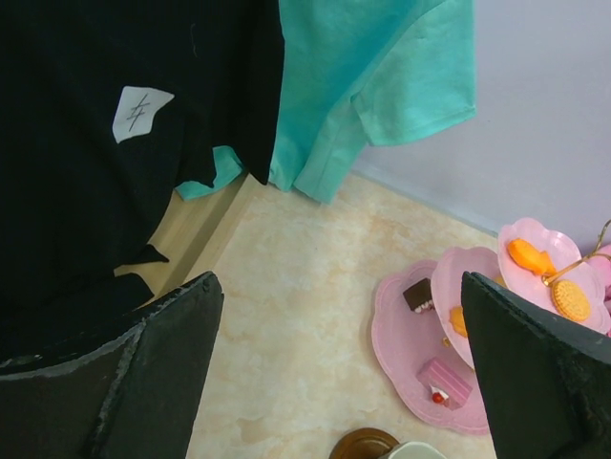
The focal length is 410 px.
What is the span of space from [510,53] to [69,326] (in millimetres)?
649

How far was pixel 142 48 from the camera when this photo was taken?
0.310 meters

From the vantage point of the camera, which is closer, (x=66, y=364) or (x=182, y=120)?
(x=66, y=364)

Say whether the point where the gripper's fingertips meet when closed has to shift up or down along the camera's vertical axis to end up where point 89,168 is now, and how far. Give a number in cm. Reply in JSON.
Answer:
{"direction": "up", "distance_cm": 6.7}

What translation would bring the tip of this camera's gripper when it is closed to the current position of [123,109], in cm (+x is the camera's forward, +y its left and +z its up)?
(18.5, 15.4, 11.3)

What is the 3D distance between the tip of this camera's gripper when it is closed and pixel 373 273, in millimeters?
505

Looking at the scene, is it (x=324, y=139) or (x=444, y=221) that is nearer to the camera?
(x=324, y=139)

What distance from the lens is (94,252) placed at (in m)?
0.405

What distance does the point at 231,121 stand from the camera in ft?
1.647

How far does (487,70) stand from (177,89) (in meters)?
0.447

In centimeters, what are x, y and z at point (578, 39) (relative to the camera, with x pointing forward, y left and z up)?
(51.2, -36.1, 25.1)

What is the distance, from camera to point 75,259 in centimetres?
40.4

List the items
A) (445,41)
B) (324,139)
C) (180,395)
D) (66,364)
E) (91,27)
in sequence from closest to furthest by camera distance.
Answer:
(66,364) → (180,395) → (91,27) → (445,41) → (324,139)

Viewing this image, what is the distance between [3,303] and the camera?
398 mm

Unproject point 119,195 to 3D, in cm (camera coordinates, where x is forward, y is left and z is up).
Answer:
(38.3, 16.5, 3.0)

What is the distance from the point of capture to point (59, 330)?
1.491ft

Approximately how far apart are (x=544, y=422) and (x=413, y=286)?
0.543 metres

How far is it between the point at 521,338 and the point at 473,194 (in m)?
0.719

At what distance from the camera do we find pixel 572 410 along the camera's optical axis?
0.074 m

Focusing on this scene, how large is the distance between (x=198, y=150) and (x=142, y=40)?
159 millimetres

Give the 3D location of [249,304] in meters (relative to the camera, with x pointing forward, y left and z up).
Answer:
(0.557, 0.073, -0.100)

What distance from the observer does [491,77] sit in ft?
1.919

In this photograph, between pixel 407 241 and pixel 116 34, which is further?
pixel 407 241

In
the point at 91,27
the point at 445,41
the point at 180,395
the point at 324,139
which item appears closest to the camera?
the point at 180,395

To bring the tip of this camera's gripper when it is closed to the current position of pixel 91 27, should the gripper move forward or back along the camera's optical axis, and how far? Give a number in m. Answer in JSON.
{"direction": "forward", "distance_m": 0.120}

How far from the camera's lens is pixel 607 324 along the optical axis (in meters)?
0.429

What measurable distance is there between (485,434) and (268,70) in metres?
0.535
